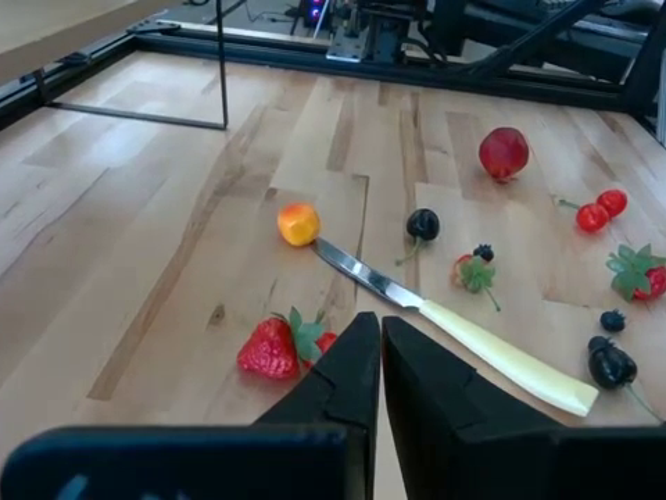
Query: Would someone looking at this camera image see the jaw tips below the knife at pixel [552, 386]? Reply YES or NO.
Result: NO.
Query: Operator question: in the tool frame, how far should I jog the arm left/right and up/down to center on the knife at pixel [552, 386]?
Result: 0.107 meters right; 0.097 meters down.
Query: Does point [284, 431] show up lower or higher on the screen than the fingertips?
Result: Lower.
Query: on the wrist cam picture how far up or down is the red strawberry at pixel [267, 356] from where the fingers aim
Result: 0.075 meters down.
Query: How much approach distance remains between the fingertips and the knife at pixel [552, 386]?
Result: Around 0.110 meters.
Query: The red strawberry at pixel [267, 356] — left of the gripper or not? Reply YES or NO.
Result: YES.
